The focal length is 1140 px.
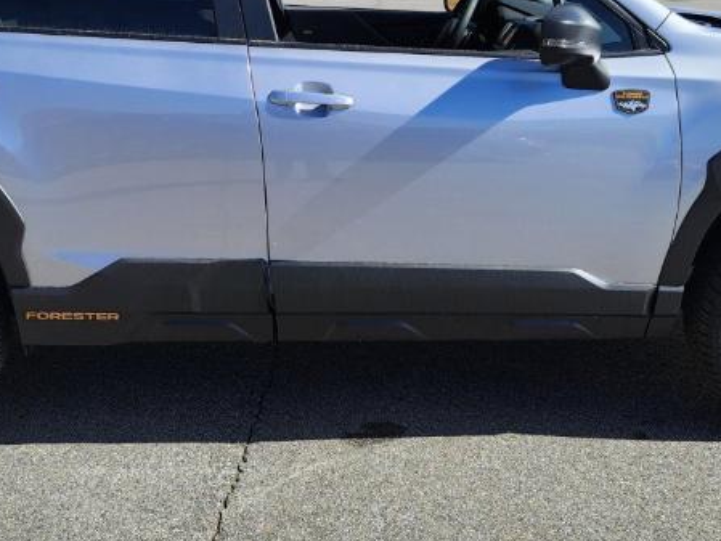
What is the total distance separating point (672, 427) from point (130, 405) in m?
1.81

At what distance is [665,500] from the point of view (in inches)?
131

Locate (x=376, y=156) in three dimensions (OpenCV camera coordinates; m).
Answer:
(0.05, -0.34, 3.33)

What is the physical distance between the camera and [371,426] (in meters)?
3.80

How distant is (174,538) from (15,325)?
93cm

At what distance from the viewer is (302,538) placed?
10.2 ft

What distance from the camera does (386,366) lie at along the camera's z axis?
430cm

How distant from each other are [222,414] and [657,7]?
1.95 meters

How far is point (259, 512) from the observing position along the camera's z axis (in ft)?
10.6

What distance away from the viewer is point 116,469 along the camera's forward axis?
11.5 ft

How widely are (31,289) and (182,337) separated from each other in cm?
48

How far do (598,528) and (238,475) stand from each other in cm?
105

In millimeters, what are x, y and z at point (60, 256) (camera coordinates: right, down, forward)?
(-902, -45, 3400)

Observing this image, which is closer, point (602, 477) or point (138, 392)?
point (602, 477)

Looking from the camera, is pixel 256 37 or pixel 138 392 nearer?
pixel 256 37

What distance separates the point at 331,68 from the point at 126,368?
156 cm

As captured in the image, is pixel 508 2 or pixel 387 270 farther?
pixel 508 2

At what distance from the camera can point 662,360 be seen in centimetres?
440

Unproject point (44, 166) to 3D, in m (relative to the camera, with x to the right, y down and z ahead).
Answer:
(-0.93, -0.31, 3.30)

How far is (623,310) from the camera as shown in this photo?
3563 millimetres

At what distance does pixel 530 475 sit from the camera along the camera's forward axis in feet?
11.4
